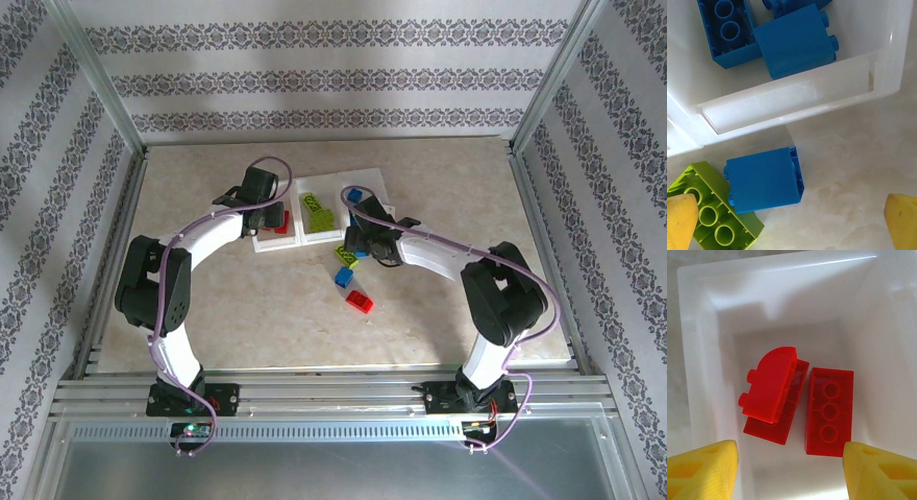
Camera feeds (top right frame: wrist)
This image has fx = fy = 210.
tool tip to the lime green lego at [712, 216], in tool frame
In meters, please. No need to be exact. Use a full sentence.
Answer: Measured from the fingertips in the gripper frame, the lime green lego at [712, 216] lies 0.05 m to the left, 0.04 m down and 0.03 m forward.
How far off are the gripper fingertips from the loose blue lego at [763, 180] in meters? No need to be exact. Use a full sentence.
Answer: From the fingertips, the distance to the loose blue lego at [763, 180] comes to 0.03 m.
